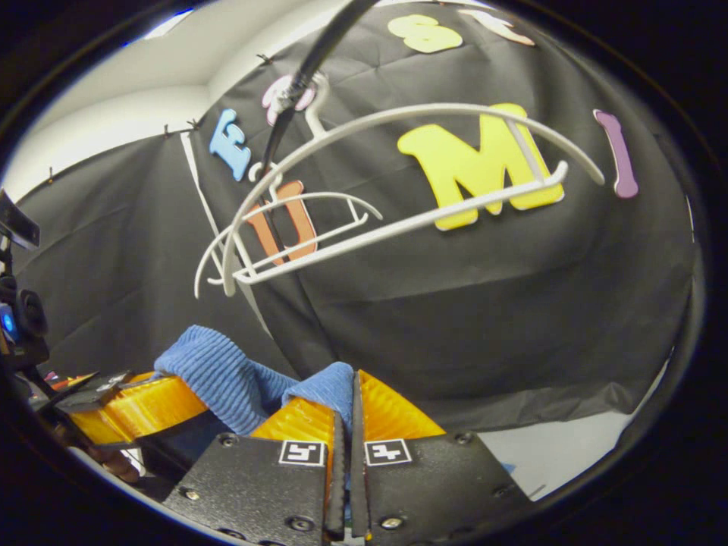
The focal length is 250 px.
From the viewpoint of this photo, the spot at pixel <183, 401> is 0.092 m away.
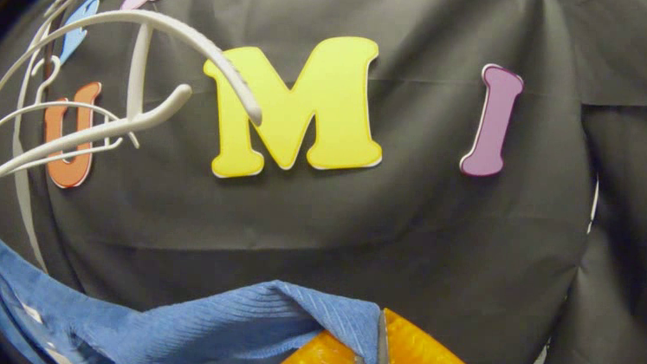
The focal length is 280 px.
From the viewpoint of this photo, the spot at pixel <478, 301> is 0.600 m away.
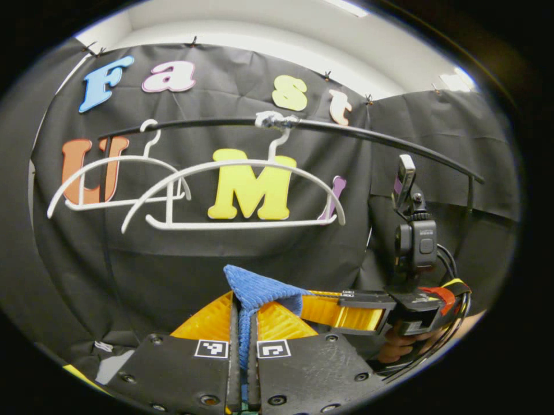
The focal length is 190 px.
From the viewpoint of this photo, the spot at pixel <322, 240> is 0.880 m away.
